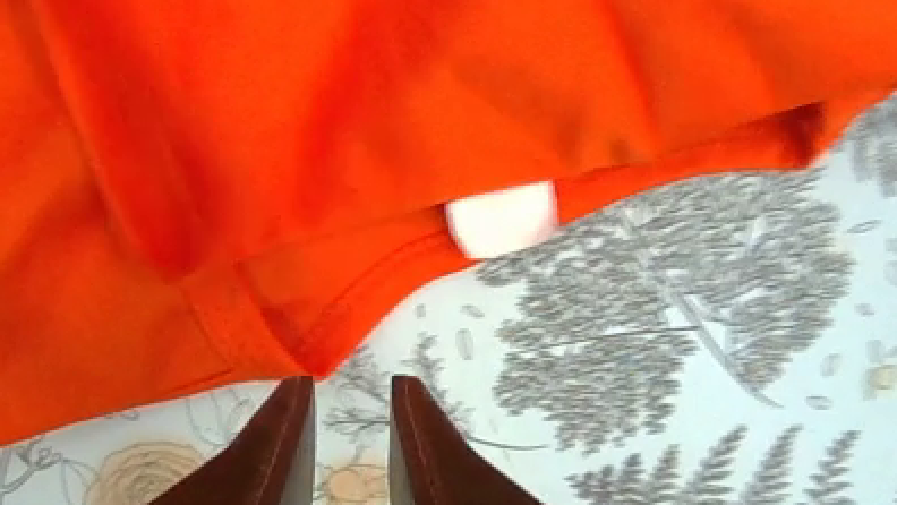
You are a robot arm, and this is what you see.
- Which lateral direction should the end effector move to get clear of the white label?
= left
- Would moving the gripper ahead by 10 cm leave its fingertips short of the white label? Write 1 for yes and 0 for no.
= 0
